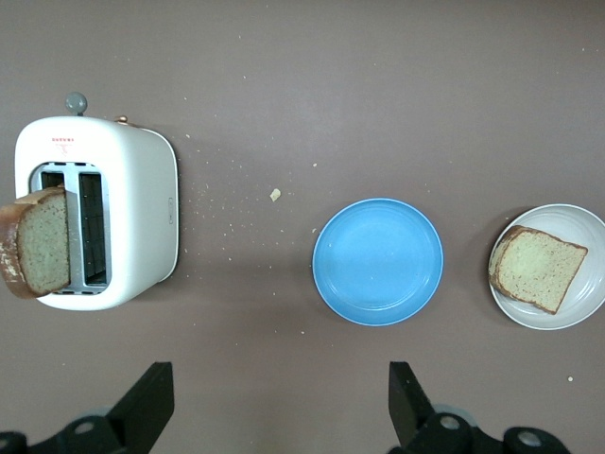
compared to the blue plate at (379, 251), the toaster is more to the left in this shot.
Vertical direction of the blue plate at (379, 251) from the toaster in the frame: down
